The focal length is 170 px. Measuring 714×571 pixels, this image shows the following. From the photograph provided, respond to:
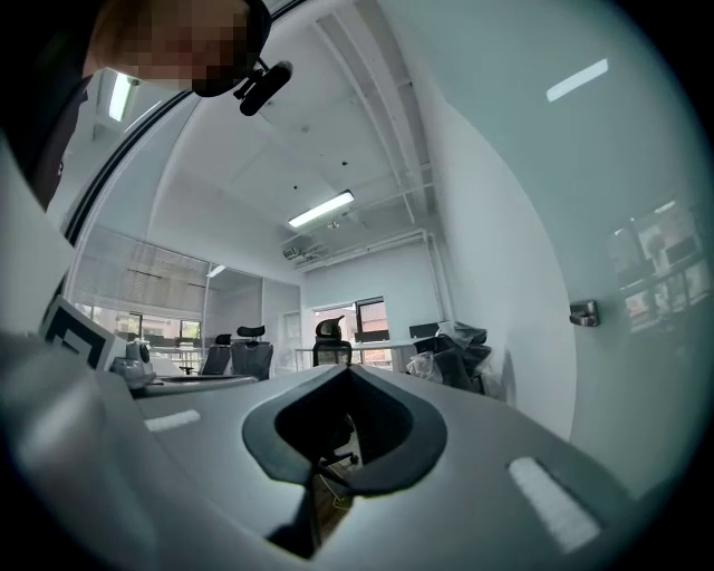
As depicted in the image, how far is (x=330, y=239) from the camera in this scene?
4671mm

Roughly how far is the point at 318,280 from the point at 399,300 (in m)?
2.42

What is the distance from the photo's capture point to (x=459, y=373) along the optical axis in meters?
1.39

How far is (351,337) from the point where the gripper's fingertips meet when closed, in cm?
442.3

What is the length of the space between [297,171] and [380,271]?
9.170 ft

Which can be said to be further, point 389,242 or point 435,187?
point 389,242

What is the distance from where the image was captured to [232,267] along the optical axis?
120.03 inches

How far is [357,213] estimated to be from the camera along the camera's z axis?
3921 mm

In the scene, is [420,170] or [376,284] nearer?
[420,170]

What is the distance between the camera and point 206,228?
8.600 ft

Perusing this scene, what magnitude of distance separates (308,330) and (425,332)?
123.50 inches

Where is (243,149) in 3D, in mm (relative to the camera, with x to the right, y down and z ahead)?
(-1758, -2143, 2005)

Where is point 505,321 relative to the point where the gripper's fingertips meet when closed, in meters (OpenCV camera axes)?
(1.242, 0.258, 0.975)

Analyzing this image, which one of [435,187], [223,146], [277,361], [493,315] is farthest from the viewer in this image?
[277,361]

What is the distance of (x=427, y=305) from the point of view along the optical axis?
11.163ft

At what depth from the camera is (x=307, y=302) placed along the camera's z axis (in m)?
4.91

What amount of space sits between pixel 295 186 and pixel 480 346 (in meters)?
3.80

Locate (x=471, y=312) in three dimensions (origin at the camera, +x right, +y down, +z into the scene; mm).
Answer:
(1780, 445, 2240)

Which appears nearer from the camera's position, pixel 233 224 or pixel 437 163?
pixel 437 163

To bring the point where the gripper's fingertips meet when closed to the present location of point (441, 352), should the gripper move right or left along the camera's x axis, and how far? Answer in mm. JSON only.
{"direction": "right", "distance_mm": 869}

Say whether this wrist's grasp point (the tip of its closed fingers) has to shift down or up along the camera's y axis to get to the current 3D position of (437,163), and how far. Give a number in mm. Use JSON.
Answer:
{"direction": "up", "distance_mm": 1705}

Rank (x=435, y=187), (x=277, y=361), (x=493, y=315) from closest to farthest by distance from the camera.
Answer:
(x=493, y=315)
(x=435, y=187)
(x=277, y=361)

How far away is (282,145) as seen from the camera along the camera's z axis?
194.1 cm

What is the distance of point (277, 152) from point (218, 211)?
1840mm

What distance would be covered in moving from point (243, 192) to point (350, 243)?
280.3cm

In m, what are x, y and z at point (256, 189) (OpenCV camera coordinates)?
(-1.941, -1.885, 2.847)

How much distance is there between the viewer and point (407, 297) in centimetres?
364.5
